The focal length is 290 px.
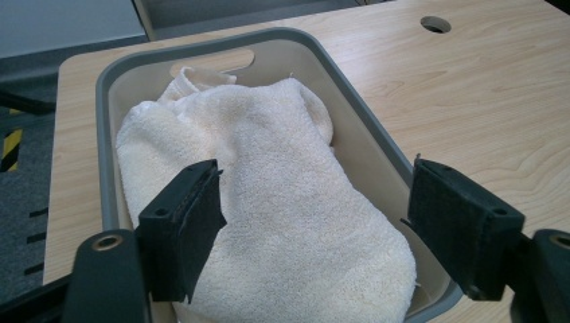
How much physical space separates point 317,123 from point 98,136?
169 millimetres

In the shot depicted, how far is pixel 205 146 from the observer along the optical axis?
0.21 meters

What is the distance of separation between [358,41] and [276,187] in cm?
35.3

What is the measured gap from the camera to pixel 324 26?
0.45m

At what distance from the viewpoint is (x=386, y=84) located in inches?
14.98

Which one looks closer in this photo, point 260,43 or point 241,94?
point 241,94

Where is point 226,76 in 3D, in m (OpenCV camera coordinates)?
(-0.058, -0.086, 0.296)

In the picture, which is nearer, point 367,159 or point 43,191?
point 367,159

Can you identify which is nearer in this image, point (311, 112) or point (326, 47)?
point (311, 112)

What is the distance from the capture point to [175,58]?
0.885 ft

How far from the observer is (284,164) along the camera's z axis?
0.546 feet

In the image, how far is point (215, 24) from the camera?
1.52 metres

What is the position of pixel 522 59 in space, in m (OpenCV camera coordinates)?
(0.351, -0.149, 0.424)

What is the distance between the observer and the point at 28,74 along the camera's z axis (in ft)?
4.07

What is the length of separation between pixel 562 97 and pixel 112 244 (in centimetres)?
52.4

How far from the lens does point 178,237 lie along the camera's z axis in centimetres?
6.7

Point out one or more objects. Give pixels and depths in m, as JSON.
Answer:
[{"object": "grey-rimmed bin", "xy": [104, 81], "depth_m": 0.236}, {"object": "cream terry towel", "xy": [282, 202], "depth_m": 0.163}]
